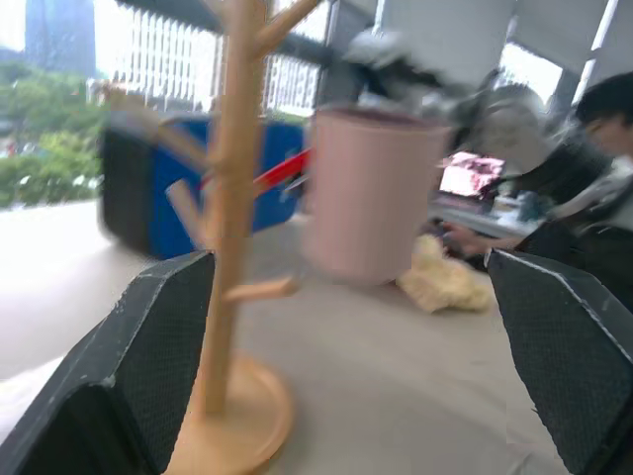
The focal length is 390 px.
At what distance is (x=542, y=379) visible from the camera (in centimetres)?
7.6

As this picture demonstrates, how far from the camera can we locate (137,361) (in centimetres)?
6.0

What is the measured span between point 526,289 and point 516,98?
11.51 inches

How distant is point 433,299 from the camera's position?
0.478 meters

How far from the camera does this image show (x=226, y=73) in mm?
181

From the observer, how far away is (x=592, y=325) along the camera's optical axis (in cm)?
6.3

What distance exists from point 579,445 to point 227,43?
0.618 ft

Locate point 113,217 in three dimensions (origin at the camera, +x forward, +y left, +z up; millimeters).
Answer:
(477, 250, 27)

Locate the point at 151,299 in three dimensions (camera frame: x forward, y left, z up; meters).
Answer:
(0.066, 0.028, -0.010)

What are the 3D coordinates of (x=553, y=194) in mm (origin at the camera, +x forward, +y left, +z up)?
(358, -220, 41)

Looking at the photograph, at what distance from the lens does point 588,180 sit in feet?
1.128

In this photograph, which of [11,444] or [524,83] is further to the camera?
[524,83]

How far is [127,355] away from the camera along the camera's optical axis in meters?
0.058

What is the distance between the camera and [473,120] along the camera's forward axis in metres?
0.327

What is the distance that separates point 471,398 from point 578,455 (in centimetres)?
29.0

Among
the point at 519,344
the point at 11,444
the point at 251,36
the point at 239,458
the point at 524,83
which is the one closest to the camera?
the point at 11,444

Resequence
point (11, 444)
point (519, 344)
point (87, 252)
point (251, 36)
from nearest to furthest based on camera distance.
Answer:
point (11, 444) < point (519, 344) < point (251, 36) < point (87, 252)

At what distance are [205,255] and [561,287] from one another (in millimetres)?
76

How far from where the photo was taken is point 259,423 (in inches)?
9.76

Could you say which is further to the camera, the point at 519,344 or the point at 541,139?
the point at 541,139

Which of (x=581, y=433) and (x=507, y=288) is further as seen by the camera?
(x=507, y=288)

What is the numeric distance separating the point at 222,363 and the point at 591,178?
34.6 centimetres

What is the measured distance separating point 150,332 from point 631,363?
73mm
